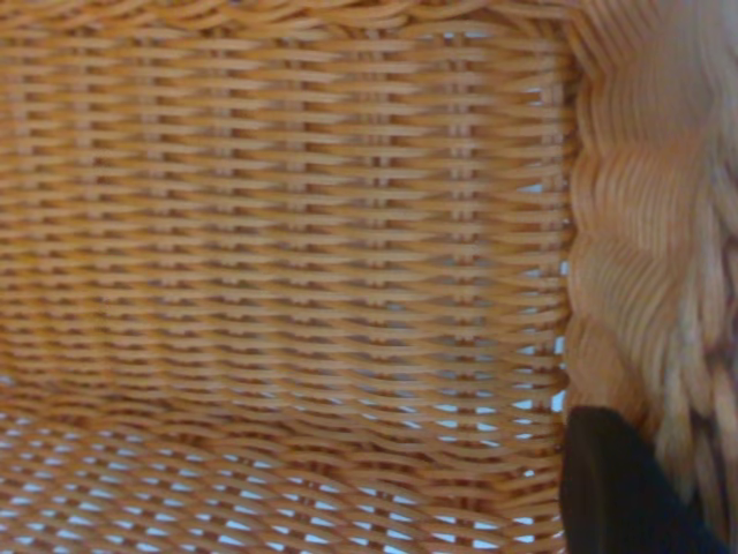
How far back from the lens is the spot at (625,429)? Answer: ~4.5 inches
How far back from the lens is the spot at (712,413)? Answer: ~3.9 inches
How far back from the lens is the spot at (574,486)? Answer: ~4.6 inches
